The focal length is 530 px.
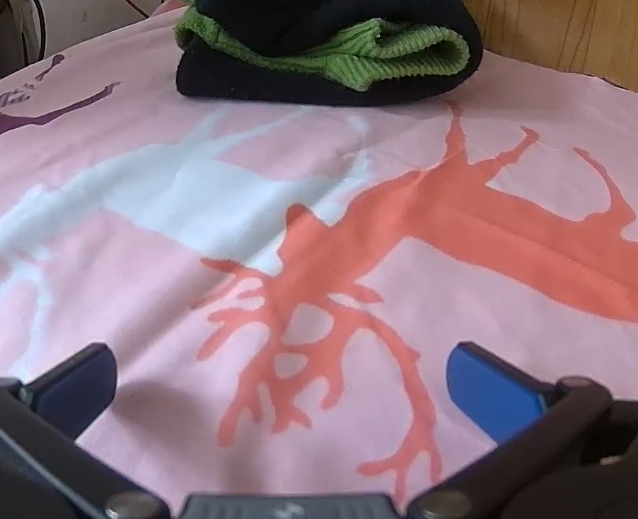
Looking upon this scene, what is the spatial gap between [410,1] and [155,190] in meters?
0.165

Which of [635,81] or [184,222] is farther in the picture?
[635,81]

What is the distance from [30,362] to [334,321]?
0.101 m

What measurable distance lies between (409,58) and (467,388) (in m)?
0.195

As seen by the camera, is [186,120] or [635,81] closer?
[186,120]

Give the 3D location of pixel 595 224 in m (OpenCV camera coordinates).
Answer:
(0.123, -0.014, 0.210)

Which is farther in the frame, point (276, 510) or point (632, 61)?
point (632, 61)

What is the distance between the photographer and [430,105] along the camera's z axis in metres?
0.288

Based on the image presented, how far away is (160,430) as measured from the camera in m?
0.139

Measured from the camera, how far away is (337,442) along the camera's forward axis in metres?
0.138

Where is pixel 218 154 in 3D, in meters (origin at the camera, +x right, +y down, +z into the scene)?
(-0.047, -0.049, 0.241)

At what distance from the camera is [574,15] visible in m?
0.342

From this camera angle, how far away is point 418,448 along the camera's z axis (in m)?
0.137

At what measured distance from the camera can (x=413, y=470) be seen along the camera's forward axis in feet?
0.433

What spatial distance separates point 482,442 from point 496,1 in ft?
1.171

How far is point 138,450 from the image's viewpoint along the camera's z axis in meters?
0.134

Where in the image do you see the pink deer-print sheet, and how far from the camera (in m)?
(523, 136), 0.266 m

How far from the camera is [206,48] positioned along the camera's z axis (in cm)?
28.4
